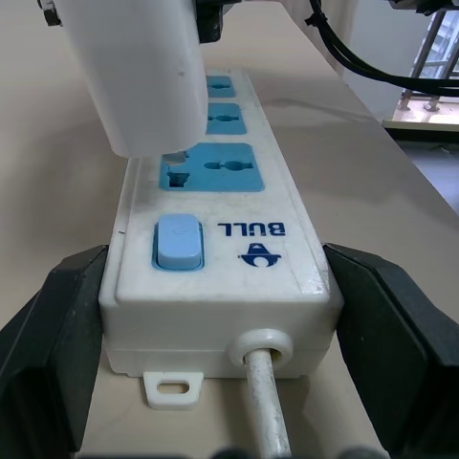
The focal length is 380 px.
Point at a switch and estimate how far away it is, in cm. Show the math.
Pixel: (178, 243)
Edges: (154, 242), (203, 242)
Span in the image = 203 − 154 = 49 px
Actual span ≈ 1.2 cm
Depth = focal length × actual span / span in the image = 380 × 1.2 / 49 = 9.3 cm
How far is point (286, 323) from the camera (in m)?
0.087
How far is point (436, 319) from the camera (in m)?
0.065
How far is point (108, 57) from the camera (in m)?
0.068
